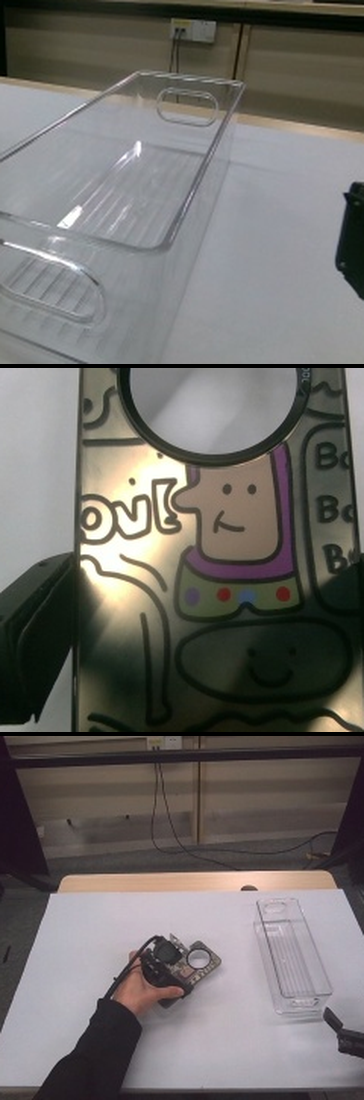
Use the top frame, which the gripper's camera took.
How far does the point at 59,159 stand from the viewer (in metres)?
0.24

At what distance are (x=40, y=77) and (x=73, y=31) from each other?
11.38 inches

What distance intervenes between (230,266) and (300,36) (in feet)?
4.39

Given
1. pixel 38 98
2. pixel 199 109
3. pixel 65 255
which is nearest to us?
pixel 65 255

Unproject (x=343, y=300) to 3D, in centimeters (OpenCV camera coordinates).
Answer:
(8.6, 6.5, 23.3)

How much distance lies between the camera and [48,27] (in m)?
1.57

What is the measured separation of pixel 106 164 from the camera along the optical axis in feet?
1.08

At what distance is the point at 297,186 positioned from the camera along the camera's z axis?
0.34m

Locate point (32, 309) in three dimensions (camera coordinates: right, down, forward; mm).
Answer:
(-66, 57, 164)

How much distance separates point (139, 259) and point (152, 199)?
167 mm

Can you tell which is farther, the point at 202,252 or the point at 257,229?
the point at 257,229

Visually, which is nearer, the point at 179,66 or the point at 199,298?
the point at 199,298

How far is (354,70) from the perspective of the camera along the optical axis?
1425 millimetres

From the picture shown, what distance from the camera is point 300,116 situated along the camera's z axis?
1543 millimetres

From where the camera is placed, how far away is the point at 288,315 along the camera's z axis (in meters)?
0.22

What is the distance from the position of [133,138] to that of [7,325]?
23.1 cm

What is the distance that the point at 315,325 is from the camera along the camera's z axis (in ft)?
0.70

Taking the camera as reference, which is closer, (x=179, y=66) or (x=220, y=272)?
(x=220, y=272)

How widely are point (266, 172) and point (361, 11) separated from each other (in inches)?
43.15

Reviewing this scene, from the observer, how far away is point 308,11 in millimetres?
1288

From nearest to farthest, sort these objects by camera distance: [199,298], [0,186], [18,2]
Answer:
[0,186], [199,298], [18,2]

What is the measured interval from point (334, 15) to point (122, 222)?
4.146 feet

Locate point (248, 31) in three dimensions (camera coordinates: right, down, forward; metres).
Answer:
(0.233, -0.542, 1.434)
